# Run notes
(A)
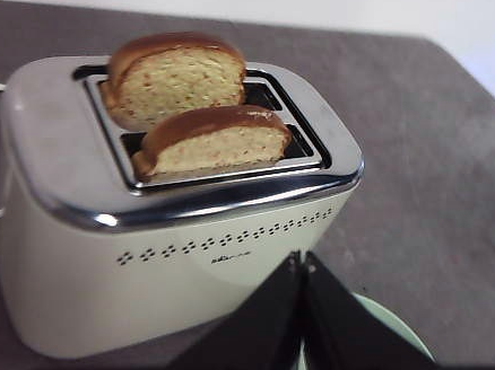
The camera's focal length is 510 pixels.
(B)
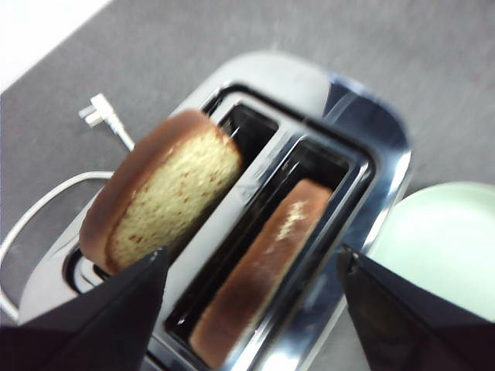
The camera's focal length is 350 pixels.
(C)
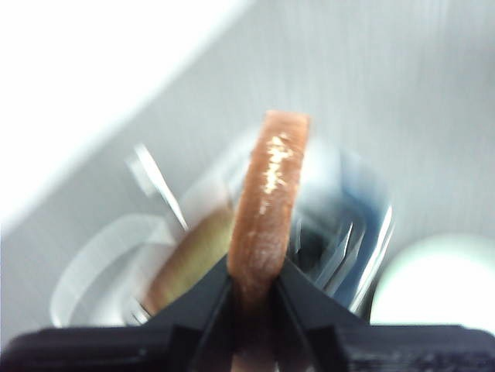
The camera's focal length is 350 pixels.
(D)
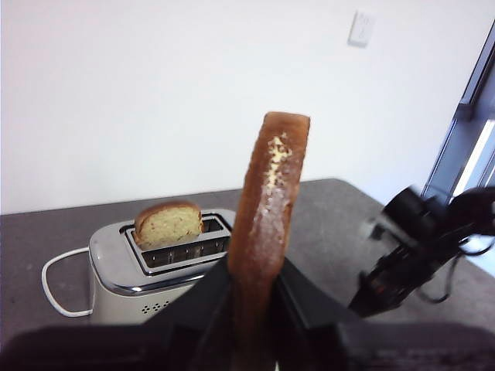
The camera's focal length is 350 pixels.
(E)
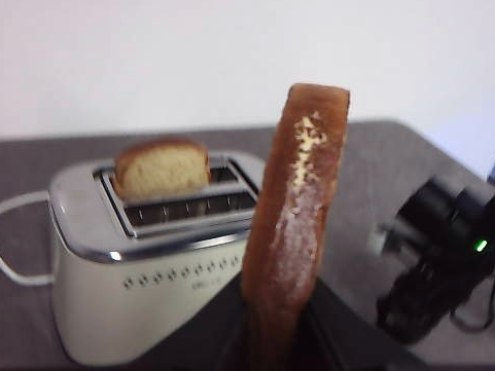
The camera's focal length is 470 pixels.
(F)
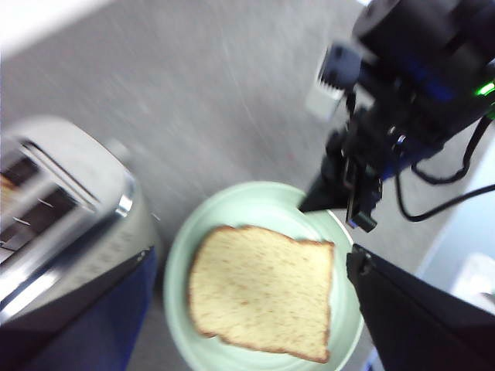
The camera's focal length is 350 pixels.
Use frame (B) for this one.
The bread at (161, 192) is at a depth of 198 mm.
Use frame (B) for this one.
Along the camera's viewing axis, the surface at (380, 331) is 100 mm out.
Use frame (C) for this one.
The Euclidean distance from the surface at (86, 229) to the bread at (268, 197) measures 559 mm.
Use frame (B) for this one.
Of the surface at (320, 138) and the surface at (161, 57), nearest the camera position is the surface at (320, 138).
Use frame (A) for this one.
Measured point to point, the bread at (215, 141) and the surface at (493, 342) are 444 mm apart.
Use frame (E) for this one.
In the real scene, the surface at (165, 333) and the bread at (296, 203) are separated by 443 mm, point to point.
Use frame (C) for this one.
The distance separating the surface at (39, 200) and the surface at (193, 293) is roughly 636 mm.
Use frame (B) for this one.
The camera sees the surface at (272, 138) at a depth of 235 mm.
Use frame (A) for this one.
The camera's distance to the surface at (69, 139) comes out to 329 mm.
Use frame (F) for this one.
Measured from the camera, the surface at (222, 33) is 732 mm away.
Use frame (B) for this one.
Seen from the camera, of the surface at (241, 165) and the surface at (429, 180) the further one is the surface at (429, 180).
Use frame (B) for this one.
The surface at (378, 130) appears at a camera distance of 228 mm.
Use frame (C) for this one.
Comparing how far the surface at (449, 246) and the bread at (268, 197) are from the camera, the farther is the surface at (449, 246).
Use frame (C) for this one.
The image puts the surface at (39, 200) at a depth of 619 mm.
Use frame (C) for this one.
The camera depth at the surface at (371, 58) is 675 mm.
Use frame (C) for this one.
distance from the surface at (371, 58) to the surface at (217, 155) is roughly 350 mm
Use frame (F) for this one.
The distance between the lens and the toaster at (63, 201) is 316 mm.
